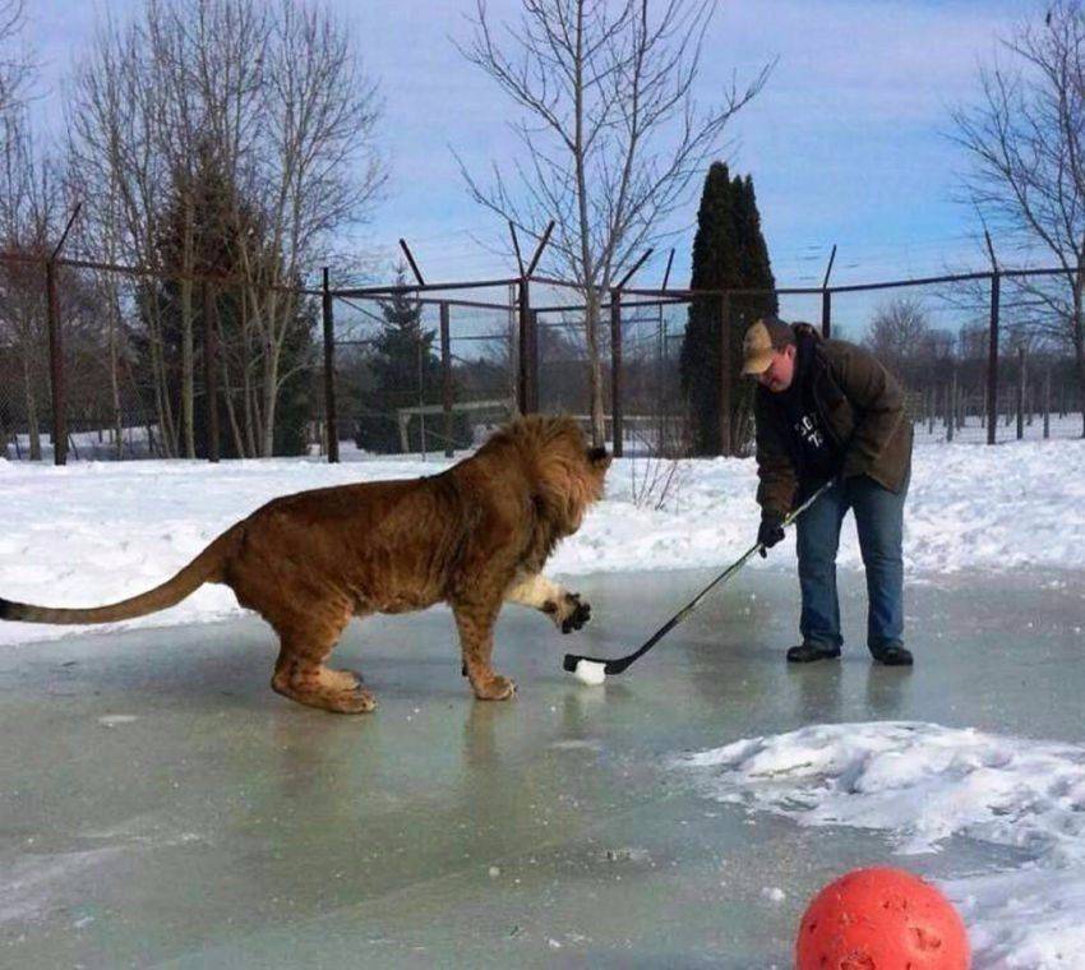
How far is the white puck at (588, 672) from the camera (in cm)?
585.9
